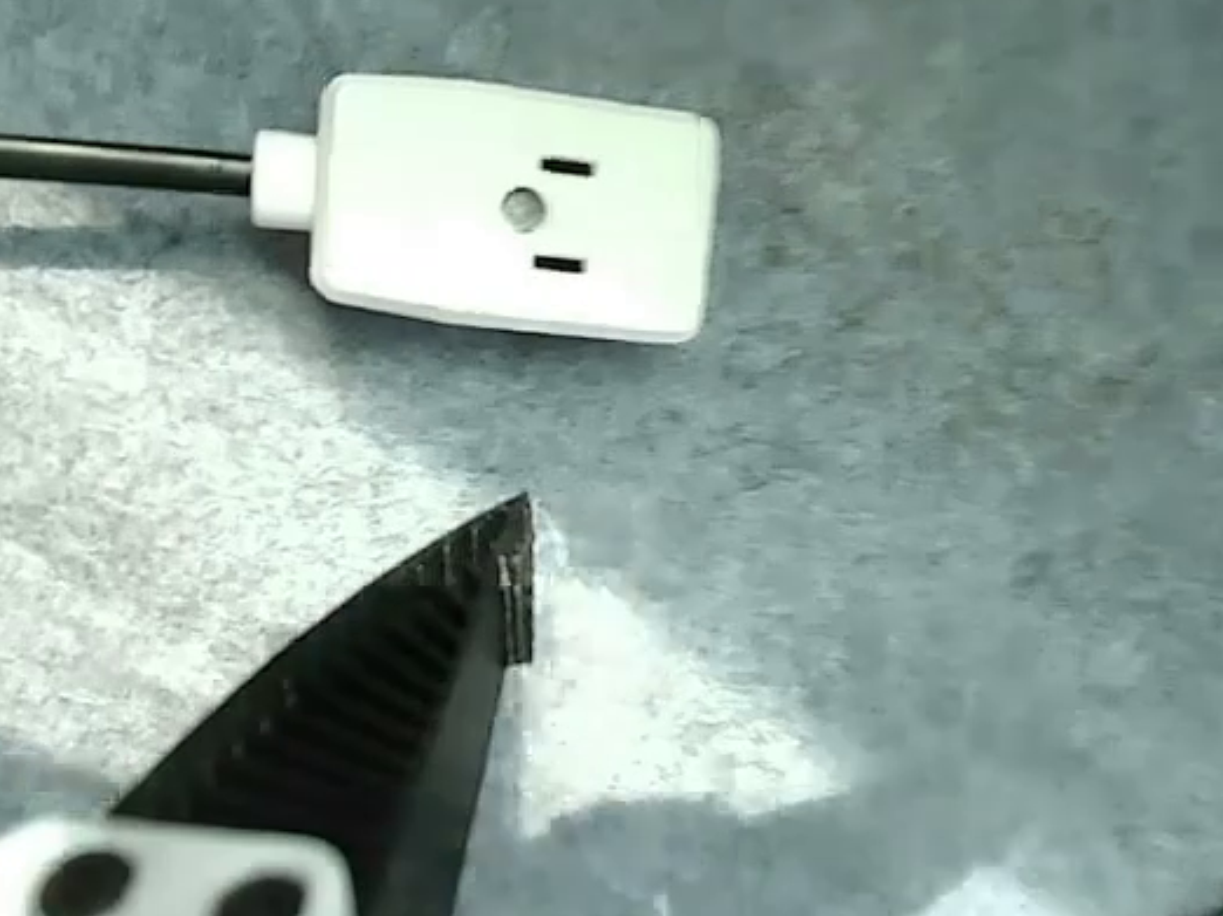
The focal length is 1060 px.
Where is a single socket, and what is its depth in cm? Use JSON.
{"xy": [514, 240], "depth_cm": 12.8}
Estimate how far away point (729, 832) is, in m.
0.167
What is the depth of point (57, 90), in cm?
14.0
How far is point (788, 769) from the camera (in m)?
0.166
